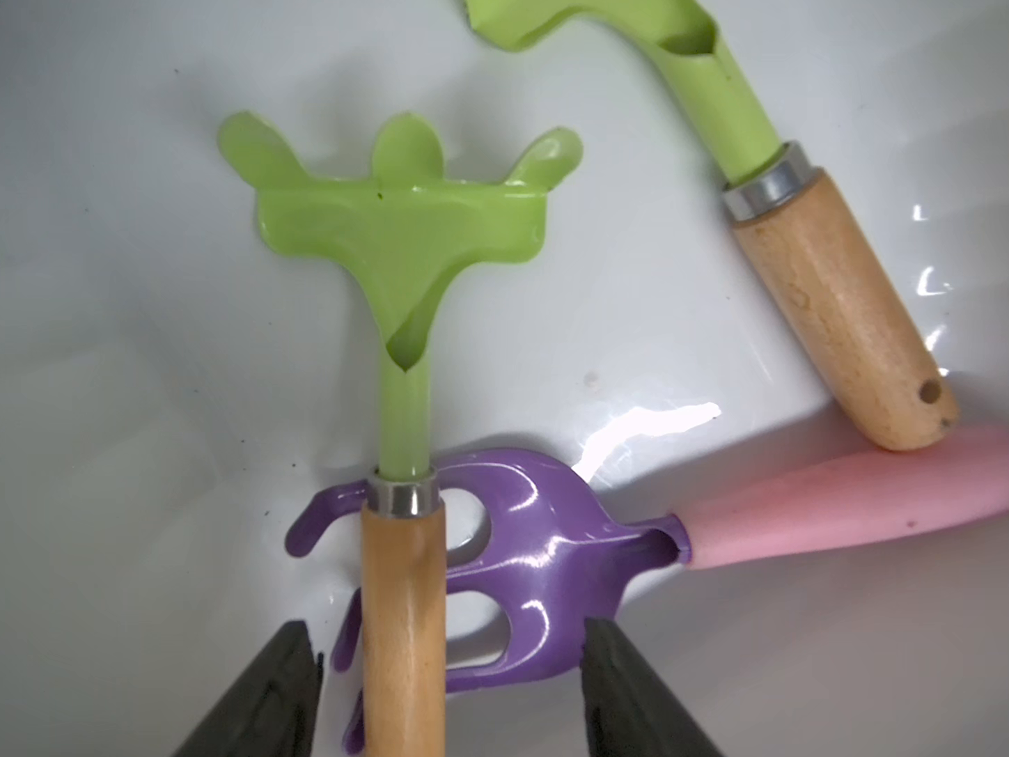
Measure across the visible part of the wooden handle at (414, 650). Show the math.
Real span ≈ 2.2 cm
Opposite edges: (361, 650), (446, 651)
Apparent span = √((446 − 361)² + (651 − 650)²) = 85 px
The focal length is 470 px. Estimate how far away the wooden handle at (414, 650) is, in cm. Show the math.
Distance from the camera = focal length × real span / apparent span = 470 × 2.2 / 85 = 12.2 cm
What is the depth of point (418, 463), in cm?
11.9
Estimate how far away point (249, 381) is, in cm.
12.8
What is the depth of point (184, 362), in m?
0.124
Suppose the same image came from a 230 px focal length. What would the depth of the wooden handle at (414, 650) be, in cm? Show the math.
Distance from the camera = focal length × real span / apparent span = 230 × 2.2 / 85 = 6.0 cm
